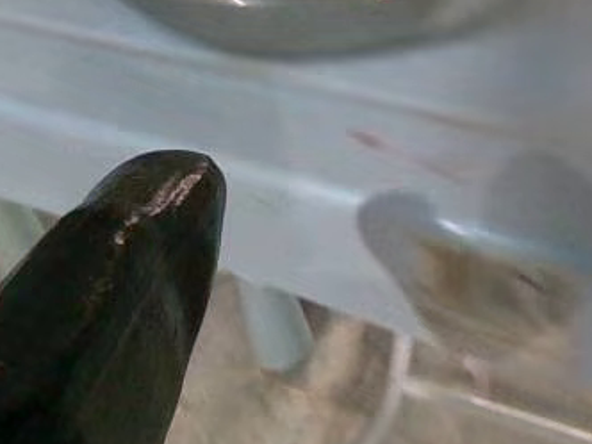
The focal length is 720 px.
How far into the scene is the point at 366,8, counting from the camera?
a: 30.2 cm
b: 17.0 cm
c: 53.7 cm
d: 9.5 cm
b
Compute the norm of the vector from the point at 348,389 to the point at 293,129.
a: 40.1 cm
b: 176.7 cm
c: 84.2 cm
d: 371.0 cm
c
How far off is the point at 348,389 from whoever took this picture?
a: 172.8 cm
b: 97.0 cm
b
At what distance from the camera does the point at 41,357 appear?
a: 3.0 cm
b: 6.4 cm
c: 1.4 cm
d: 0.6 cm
b
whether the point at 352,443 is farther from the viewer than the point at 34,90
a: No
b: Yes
b
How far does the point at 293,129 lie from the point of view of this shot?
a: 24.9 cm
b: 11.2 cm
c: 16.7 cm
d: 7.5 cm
c
